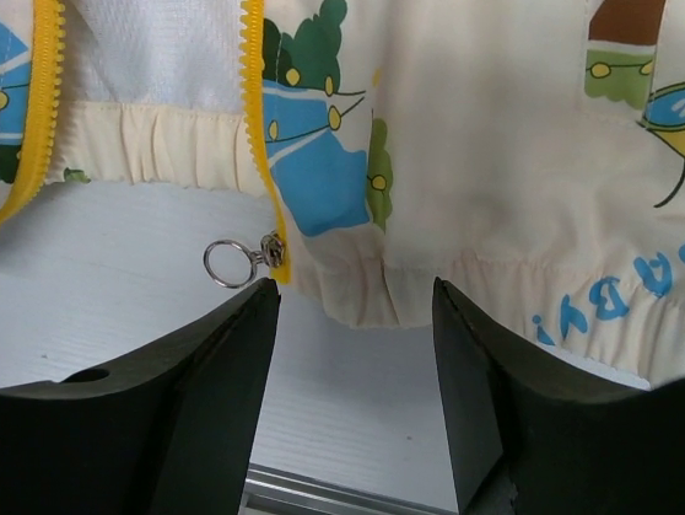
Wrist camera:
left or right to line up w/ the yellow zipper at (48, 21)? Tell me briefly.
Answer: My answer: left.
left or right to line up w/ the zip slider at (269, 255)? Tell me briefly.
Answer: My answer: left.
